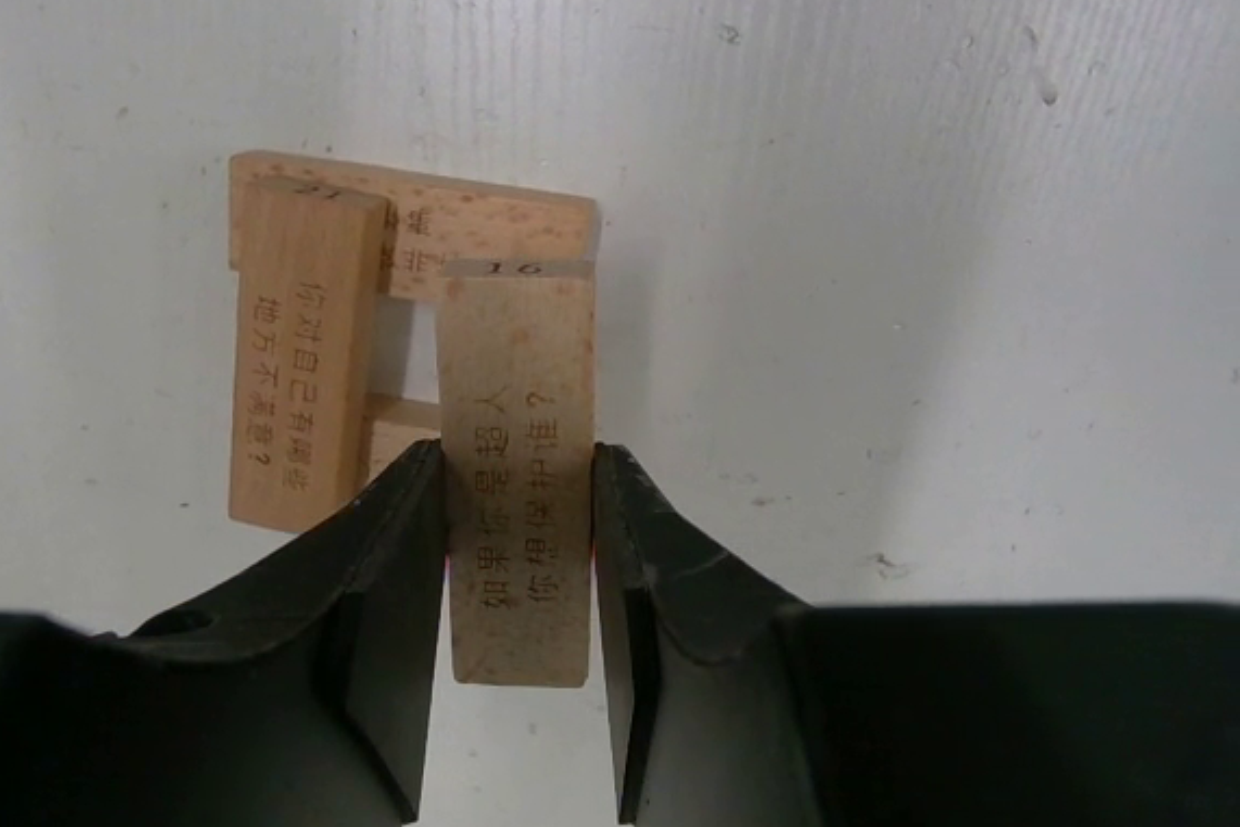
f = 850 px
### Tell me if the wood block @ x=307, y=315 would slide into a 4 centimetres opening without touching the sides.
yes

